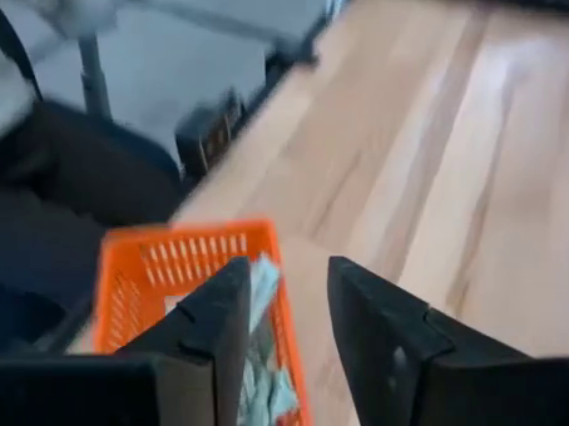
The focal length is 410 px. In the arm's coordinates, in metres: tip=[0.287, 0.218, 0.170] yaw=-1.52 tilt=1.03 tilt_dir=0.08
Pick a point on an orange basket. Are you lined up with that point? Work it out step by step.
Orange basket: at (161, 262)
Spot straight below the gripper: (284, 392)
Offset right in the image ~ -0.080 m
Offset up in the image ~ 0.092 m
Image right, in the arm's axes = (cos(yaw), sin(yaw)) = (cos(-1.52), sin(-1.52)) = (0.051, -0.999)
Image up, in the arm's axes = (-sin(yaw), cos(yaw)) = (0.999, 0.051)
Move = offset right * image right + offset up * image up = -0.080 * (0.051, -0.999) + 0.092 * (0.999, 0.051) = (0.088, 0.085) m
Goal = tip + move = (0.287, 0.218) + (0.088, 0.085) = (0.375, 0.303) m
Length of the move = sqrt(0.088**2 + 0.085**2) = 0.122 m
Lined up (within 0.02 m)? 0.122 >= 0.02, so no
